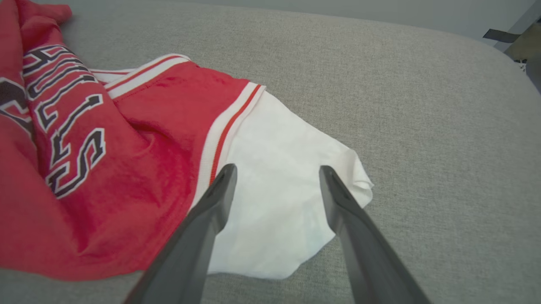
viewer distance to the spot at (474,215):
5.8 inches
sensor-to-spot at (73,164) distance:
5.8 inches
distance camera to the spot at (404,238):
5.4 inches
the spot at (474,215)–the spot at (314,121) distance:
5.5 inches
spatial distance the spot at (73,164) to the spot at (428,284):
10.1 inches
